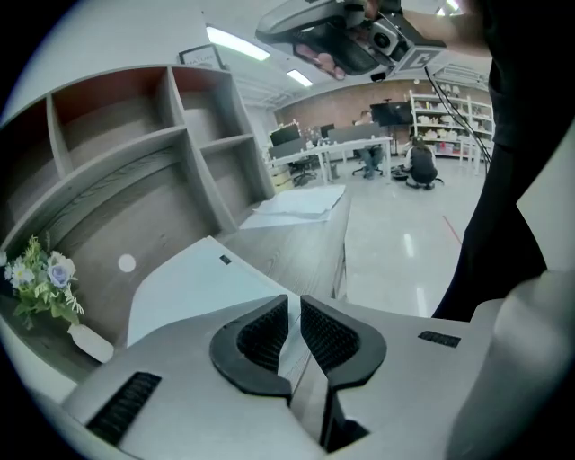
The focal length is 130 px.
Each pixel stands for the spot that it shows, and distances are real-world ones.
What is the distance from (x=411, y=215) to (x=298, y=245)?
1.61 metres

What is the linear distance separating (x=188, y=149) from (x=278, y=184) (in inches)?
119.86

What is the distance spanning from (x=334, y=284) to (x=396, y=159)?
4.50 metres

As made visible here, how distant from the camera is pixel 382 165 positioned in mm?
2575

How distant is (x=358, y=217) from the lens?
1492 millimetres

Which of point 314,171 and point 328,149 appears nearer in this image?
point 328,149

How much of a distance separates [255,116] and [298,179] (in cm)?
292.9

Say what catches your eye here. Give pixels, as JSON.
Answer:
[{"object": "folder", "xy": [193, 283]}]

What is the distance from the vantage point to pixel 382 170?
7.795 feet

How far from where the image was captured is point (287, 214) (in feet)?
1.37

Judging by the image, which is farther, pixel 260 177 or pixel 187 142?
pixel 260 177

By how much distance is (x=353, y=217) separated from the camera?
152.2 cm

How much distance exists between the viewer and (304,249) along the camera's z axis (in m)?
0.27

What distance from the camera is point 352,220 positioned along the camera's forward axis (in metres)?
1.49

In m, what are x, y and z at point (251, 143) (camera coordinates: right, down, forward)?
(-0.160, -0.344, 0.478)

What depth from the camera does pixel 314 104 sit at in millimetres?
3819

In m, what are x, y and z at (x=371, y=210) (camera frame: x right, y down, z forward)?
(0.987, -0.225, 1.516)

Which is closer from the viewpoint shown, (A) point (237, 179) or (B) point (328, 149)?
(A) point (237, 179)
